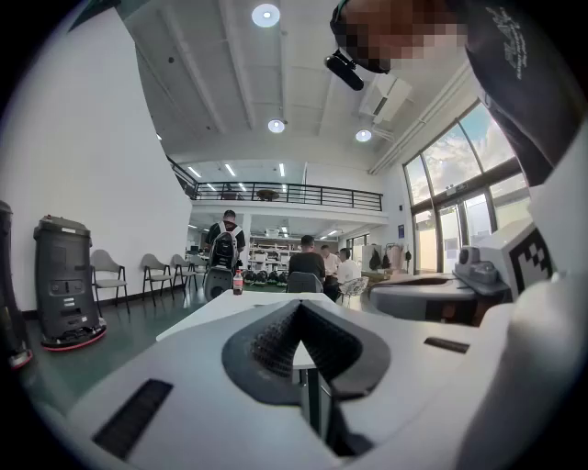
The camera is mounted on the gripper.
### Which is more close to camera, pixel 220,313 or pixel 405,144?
pixel 220,313

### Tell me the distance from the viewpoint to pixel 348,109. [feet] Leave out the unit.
11.4

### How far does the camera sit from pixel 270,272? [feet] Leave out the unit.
14.7

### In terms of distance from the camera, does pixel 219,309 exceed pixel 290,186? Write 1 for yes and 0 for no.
0

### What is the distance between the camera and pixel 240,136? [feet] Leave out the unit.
15.8

